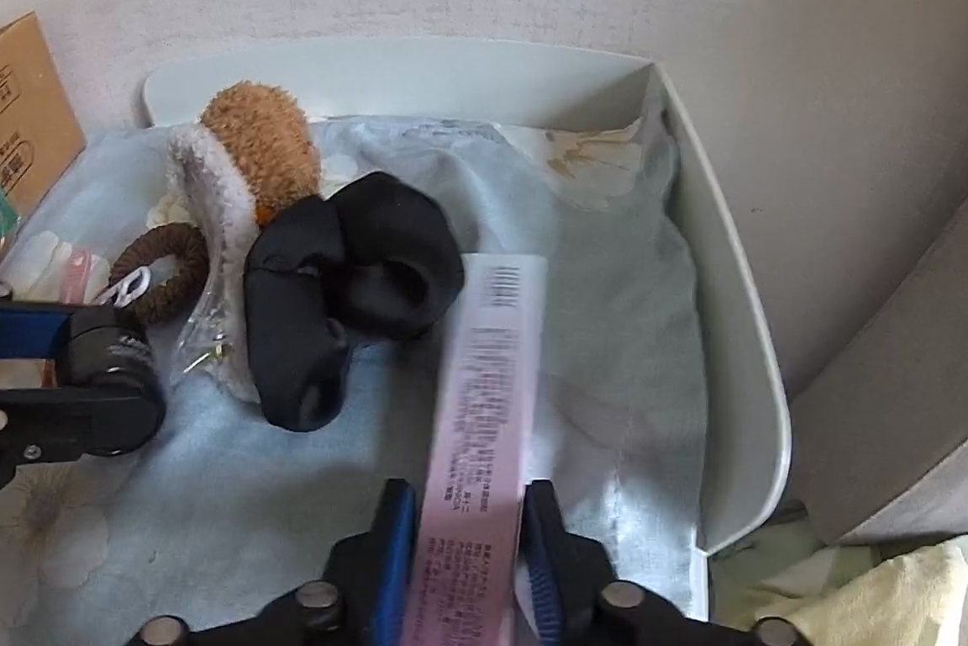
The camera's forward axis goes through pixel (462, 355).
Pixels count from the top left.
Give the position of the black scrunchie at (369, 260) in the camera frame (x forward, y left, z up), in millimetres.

(131, 27, 27)

